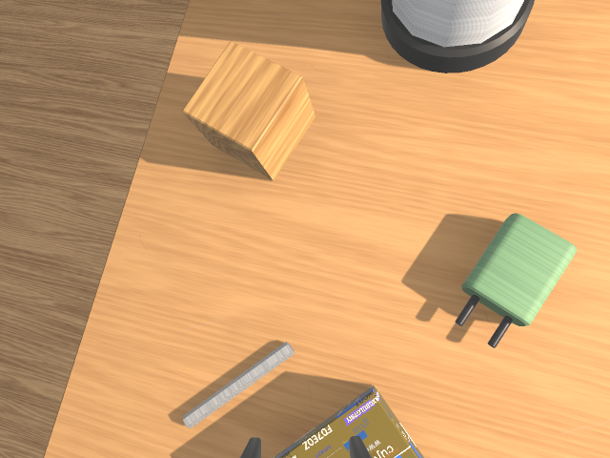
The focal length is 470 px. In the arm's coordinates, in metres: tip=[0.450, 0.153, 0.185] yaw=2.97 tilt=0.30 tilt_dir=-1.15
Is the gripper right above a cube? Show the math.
Cube: at (252, 109)
Spot straight below the gripper: (341, 396)
Gap right in the image ≈ -0.039 m
Gap up in the image ≈ 0.151 m
Image right, in the arm's axes = (cos(yaw), sin(yaw)) = (cos(2.97), sin(2.97)) = (-0.985, 0.171)
Image up, in the arm's axes = (-sin(yaw), cos(yaw)) = (-0.171, -0.985)
Move = gap right · image right + gap up · image up = -0.039 · (-0.985, 0.171) + 0.151 · (-0.171, -0.985) = (0.013, -0.155) m
Goal = tip + move = (0.450, 0.153) + (0.013, -0.155) = (0.463, -0.002) m
Distance to move = √(0.013² + (-0.155)²) = 0.156 m
Lined up (within 0.02 m)? 0.156 ≥ 0.02, so no
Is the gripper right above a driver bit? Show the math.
Driver bit: at (238, 385)
Spot straight below the gripper: (341, 396)
Gap right in the image ≈ -0.057 m
Gap up in the image ≈ 0.006 m
Image right, in the arm's axes = (cos(yaw), sin(yaw)) = (cos(2.97), sin(2.97)) = (-0.985, 0.171)
Image up, in the arm's axes = (-sin(yaw), cos(yaw)) = (-0.171, -0.985)
Move = gap right · image right + gap up · image up = -0.057 · (-0.985, 0.171) + 0.006 · (-0.171, -0.985) = (0.055, -0.016) m
Goal = tip + move = (0.450, 0.153) + (0.055, -0.016) = (0.505, 0.137) m
Distance to move = √(0.055² + (-0.016)²) = 0.057 m
Lined up (within 0.02 m)? 0.057 ≥ 0.02, so no
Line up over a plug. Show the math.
Plug: at (517, 273)
Spot straight below the gripper: (341, 396)
Gap right in the image ≈ 0.092 m
Gap up in the image ≈ 0.063 m
Image right, in the arm's axes = (cos(yaw), sin(yaw)) = (cos(2.97), sin(2.97)) = (-0.985, 0.171)
Image up, in the arm's axes = (-sin(yaw), cos(yaw)) = (-0.171, -0.985)
Move = gap right · image right + gap up · image up = 0.092 · (-0.985, 0.171) + 0.063 · (-0.171, -0.985) = (-0.101, -0.046) m
Goal = tip + move = (0.450, 0.153) + (-0.101, -0.046) = (0.349, 0.107) m
Distance to move = √((-0.101)² + (-0.046)²) = 0.111 m
Lined up before the move (within 0.02 m)? 0.111 ≥ 0.02, so no
